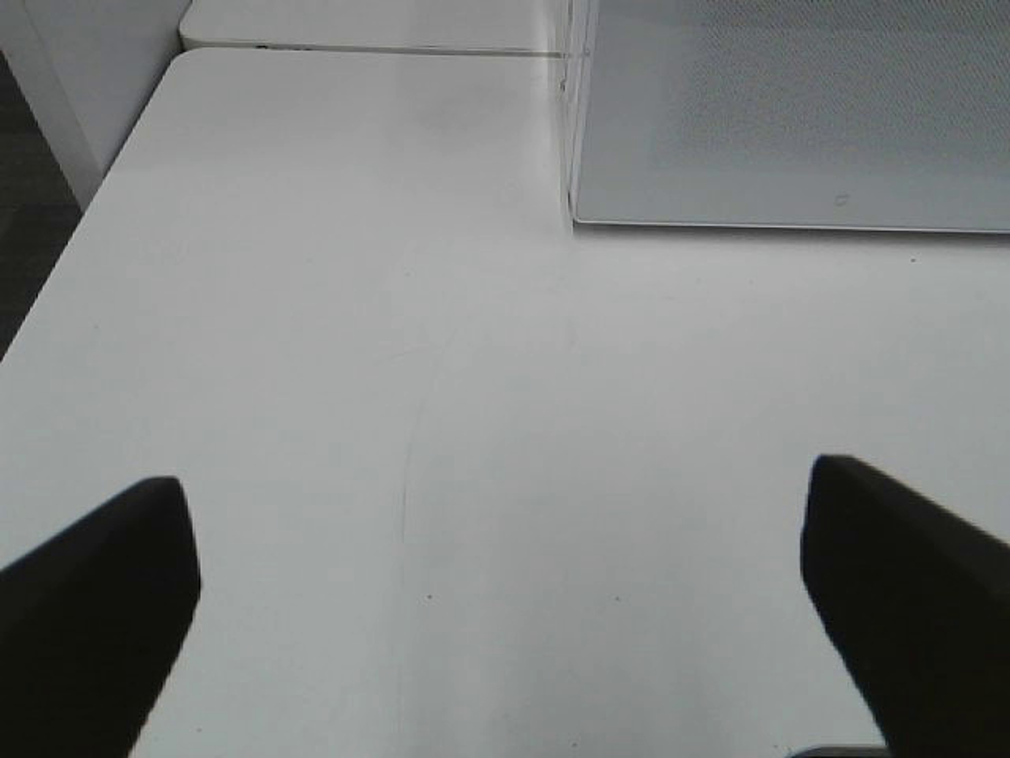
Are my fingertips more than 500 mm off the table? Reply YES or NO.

NO

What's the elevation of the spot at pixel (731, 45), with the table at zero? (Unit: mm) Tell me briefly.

Its height is 140 mm.

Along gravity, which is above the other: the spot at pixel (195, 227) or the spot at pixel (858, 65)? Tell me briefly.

The spot at pixel (858, 65) is higher.

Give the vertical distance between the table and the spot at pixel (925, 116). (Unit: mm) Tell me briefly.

It's 95 mm up.

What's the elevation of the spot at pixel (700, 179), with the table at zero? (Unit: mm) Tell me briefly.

It's 48 mm up.

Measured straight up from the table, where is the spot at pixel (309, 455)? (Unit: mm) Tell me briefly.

It's 0 mm up.

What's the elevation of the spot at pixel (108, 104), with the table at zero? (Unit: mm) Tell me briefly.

It's 31 mm up.

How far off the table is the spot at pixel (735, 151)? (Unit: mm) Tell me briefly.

Its height is 69 mm.

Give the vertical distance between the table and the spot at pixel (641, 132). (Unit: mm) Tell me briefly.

It's 84 mm up.

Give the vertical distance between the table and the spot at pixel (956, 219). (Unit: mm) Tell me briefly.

It's 17 mm up.

